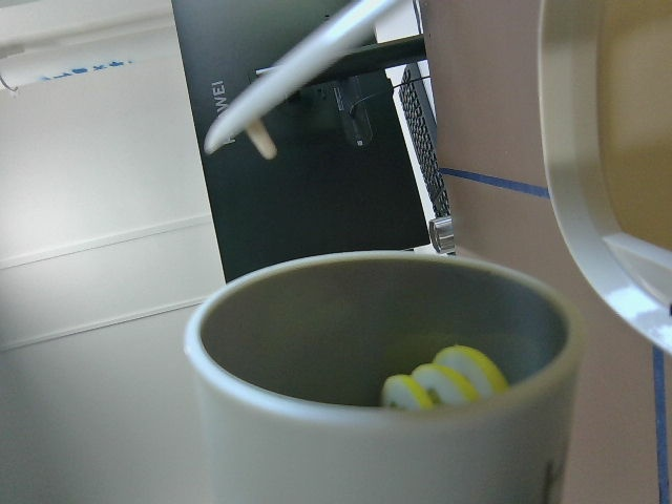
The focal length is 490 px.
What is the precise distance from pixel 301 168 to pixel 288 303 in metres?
0.626

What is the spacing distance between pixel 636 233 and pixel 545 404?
74 mm

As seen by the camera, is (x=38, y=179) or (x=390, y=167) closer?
(x=390, y=167)

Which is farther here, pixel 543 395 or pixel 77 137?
pixel 77 137

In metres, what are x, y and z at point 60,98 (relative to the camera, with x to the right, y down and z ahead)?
(-1.368, -0.752, 2.391)

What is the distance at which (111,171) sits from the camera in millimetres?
2504

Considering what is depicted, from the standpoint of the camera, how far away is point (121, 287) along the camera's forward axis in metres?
2.645

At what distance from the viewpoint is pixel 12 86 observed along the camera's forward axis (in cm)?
209.2

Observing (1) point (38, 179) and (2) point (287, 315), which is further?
(1) point (38, 179)

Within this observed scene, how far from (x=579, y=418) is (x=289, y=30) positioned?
0.694 metres

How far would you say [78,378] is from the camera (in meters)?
2.724

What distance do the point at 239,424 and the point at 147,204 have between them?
8.751 ft

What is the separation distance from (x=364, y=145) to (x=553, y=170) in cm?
61.9

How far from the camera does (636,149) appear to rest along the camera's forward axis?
0.542ft

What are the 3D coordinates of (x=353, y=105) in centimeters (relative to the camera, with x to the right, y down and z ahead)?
(2.5, -23.2, 77.5)

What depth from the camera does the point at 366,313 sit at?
6.06 inches

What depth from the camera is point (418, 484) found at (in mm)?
89

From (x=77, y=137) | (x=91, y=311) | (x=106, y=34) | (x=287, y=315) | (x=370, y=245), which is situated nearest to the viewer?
(x=287, y=315)

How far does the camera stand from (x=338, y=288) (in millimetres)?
151

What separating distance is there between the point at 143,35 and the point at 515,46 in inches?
81.77

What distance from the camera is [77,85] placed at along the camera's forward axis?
2.381 metres

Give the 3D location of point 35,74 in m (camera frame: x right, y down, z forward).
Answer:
(-1.305, -0.762, 2.087)

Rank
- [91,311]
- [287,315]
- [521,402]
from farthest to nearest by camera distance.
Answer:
[91,311] > [287,315] > [521,402]
